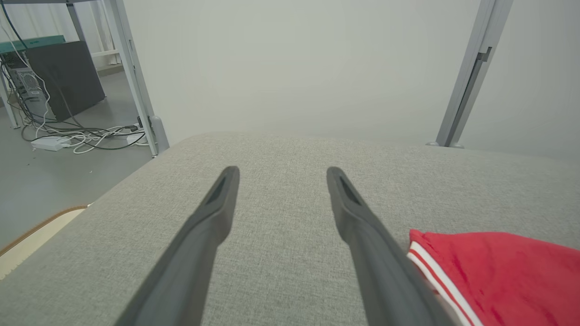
point (395, 40) range from camera = 56.4 cm
point (105, 53) observed depth = 259.1 cm
point (105, 53) to point (491, 246) dist = 361.5 cm
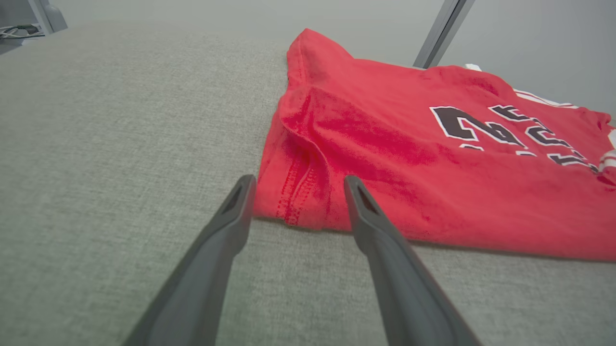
point (62, 117) range from camera = 14.9 cm
point (319, 43) observed depth = 24.6 cm
point (319, 43) to point (275, 96) dist = 9.2 cm
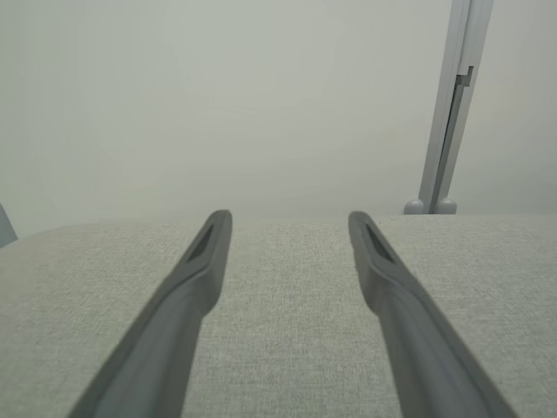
point (38, 124) range from camera = 64.6 cm
point (503, 263) observed depth = 24.6 cm
point (331, 26) to point (372, 93) dist = 13.5 cm
